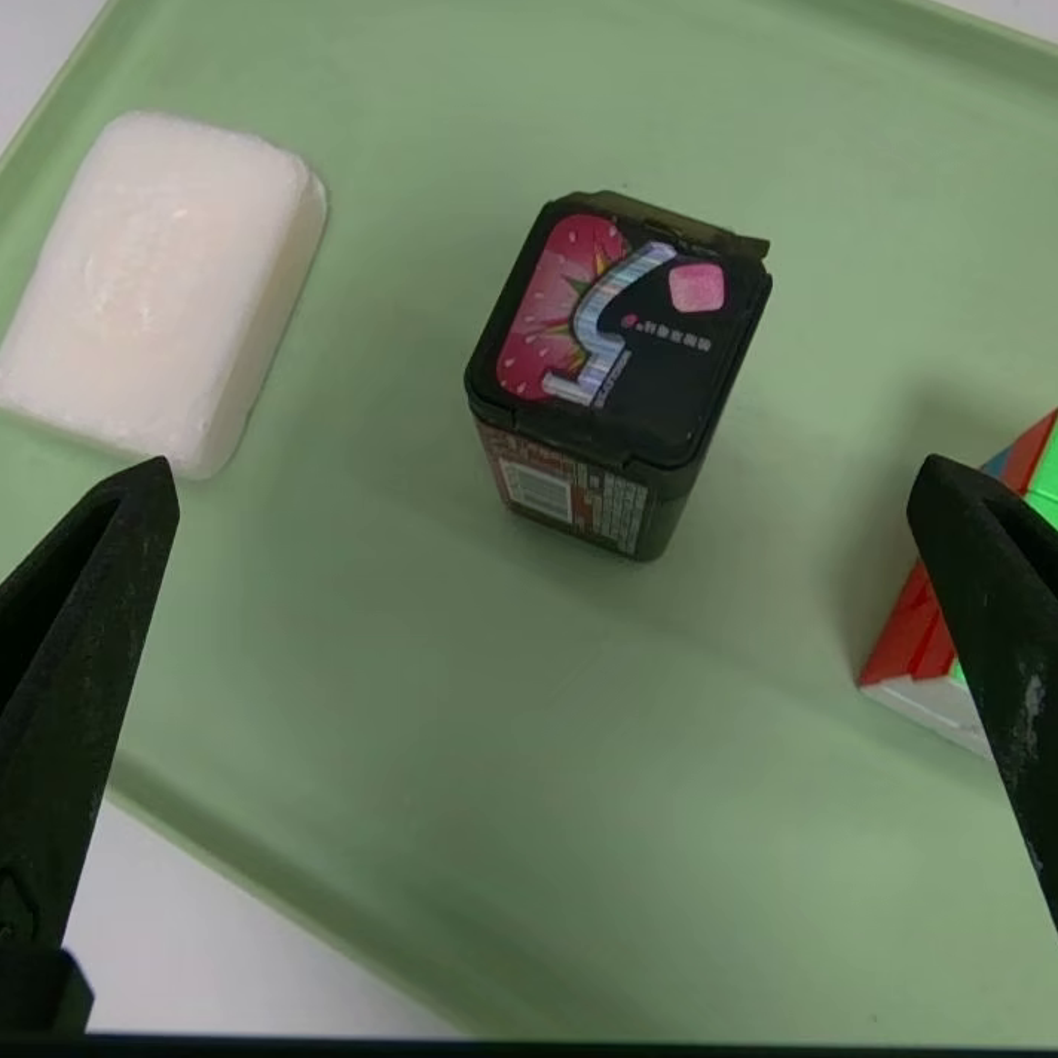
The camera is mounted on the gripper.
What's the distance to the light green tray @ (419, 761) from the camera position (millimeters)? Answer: 227 millimeters
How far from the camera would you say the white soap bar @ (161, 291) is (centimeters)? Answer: 23.2 centimeters
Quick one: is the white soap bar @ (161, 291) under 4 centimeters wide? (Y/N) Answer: N
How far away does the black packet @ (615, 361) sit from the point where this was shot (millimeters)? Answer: 158 millimeters
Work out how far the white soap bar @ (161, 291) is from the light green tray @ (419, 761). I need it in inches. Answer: 5.0 inches
